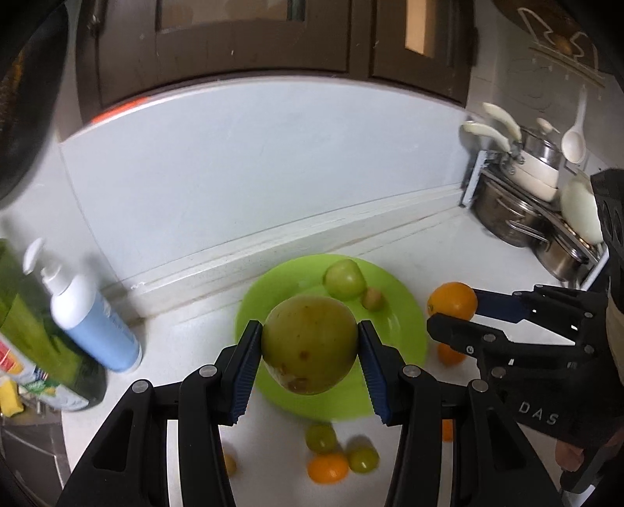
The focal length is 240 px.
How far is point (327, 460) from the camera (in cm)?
15.1
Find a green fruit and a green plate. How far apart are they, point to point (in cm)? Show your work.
Green fruit: at (308, 333), depth: about 9.9 cm
Green plate: at (399, 324), depth: about 26.9 cm
Difference in the image plane: about 11.8 cm
Depth difference = 26.9 - 9.9 = 17.0 cm
Distance = sqrt(difference in the image plane^2 + depth difference^2) = sqrt(11.8^2 + 17.0^2) = 20.7 cm
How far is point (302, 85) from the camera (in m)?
0.205
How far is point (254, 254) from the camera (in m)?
0.309
